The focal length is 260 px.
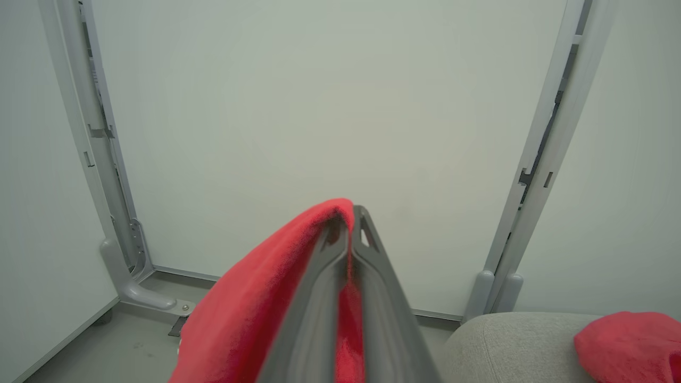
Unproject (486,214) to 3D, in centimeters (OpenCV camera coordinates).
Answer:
(32.9, 5.2, 58.2)

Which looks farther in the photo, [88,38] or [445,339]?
[445,339]

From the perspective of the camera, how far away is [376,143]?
562 mm

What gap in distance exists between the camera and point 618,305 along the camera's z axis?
60.1 centimetres

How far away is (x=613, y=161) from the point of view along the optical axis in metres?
0.497

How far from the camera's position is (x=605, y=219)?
1.766 ft

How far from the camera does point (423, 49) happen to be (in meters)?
0.482

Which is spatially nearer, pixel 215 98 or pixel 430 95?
pixel 430 95

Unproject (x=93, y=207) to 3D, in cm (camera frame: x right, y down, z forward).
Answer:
(-56.4, 3.7, 57.9)

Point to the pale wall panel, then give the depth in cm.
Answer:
(330, 106), 54.7 cm

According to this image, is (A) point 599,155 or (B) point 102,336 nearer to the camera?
(A) point 599,155

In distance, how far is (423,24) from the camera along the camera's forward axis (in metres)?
0.465

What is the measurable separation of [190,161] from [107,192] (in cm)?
22.5

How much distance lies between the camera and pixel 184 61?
549 millimetres

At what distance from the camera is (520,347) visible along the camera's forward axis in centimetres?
32.3

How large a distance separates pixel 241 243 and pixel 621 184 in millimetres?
886

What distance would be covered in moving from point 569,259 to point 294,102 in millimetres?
715

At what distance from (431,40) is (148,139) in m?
0.681
